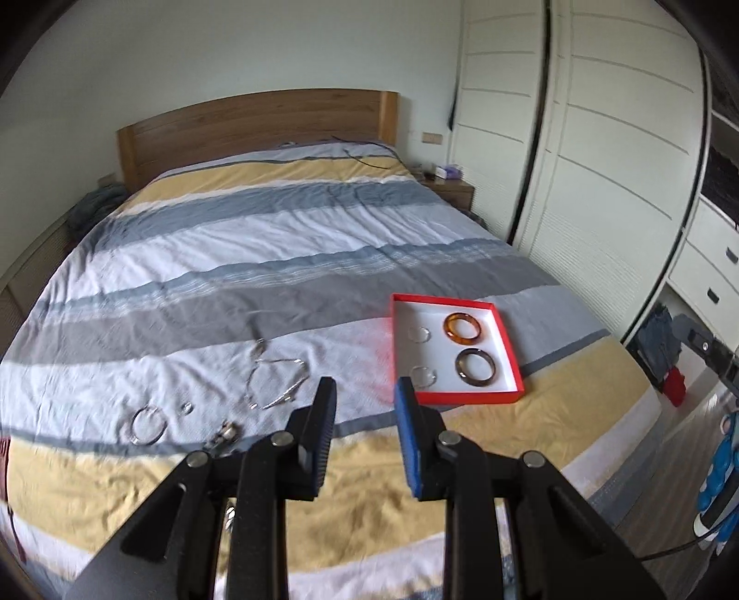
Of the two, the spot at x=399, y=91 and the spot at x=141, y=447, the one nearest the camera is the spot at x=141, y=447.
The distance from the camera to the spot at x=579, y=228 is 104 cm.
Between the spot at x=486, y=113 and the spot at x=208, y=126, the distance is 174 cm.
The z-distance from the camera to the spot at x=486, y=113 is 138 cm.
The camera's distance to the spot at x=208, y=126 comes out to 124 cm.
